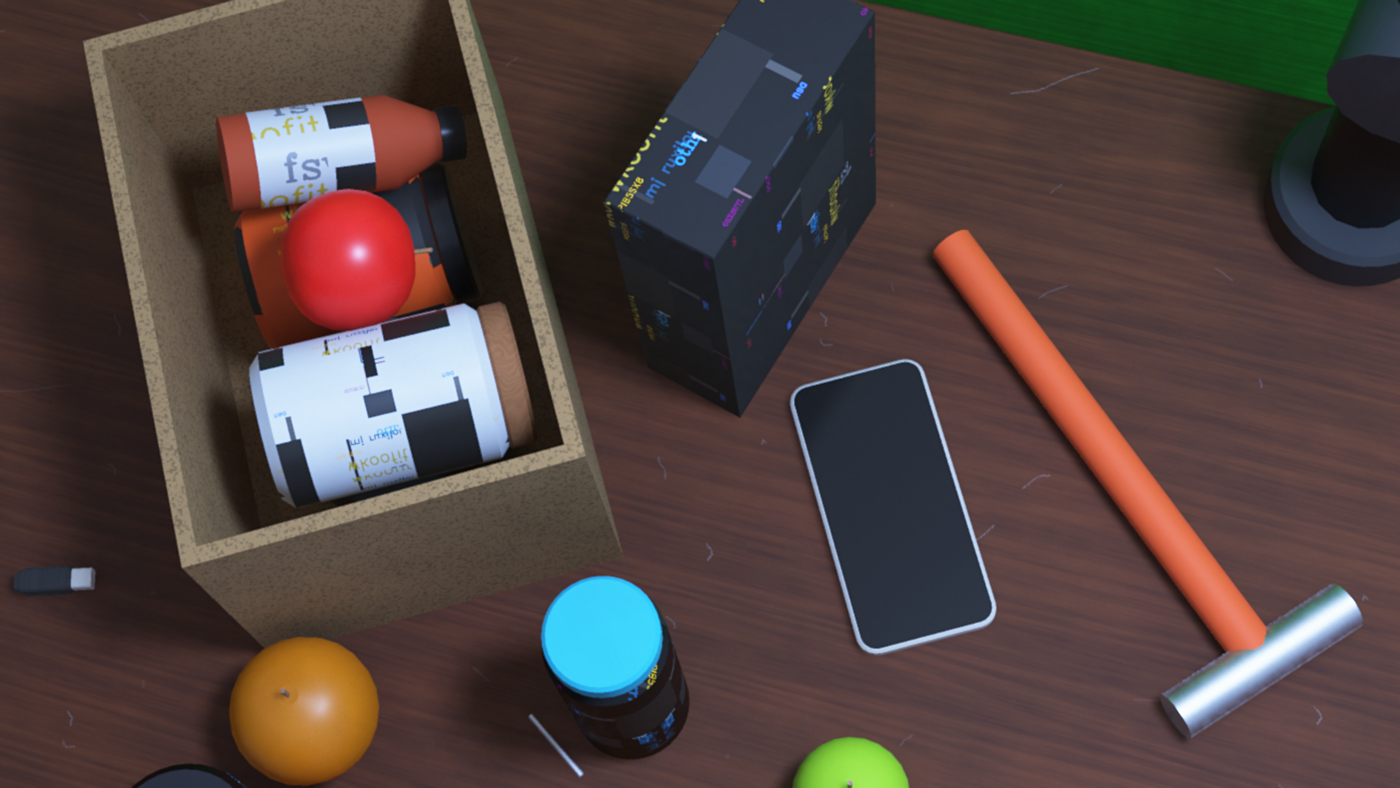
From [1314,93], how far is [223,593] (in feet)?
2.98

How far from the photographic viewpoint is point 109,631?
48.89 inches

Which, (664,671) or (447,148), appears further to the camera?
(447,148)

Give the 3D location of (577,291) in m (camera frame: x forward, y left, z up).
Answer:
(1.294, 0.071, 0.059)

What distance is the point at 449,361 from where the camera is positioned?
1109 millimetres

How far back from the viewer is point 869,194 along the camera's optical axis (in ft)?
4.18

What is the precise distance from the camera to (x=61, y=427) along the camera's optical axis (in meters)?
1.29

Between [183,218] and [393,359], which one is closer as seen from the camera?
[393,359]

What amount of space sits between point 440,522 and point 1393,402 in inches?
20.79

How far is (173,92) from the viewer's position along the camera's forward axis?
123.1cm

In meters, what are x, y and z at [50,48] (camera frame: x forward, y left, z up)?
(1.379, 0.399, 0.213)

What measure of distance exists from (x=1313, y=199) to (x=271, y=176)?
1.866 feet

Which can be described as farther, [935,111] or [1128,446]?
[935,111]

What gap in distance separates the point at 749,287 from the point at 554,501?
0.15 meters

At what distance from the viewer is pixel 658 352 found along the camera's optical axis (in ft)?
4.05

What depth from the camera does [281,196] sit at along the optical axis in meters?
1.19

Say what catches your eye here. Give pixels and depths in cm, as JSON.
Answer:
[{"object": "bottle", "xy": [332, 148], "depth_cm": 118.4}, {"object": "jar", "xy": [615, 667], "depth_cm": 105.7}]

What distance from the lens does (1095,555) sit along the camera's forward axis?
1215 mm
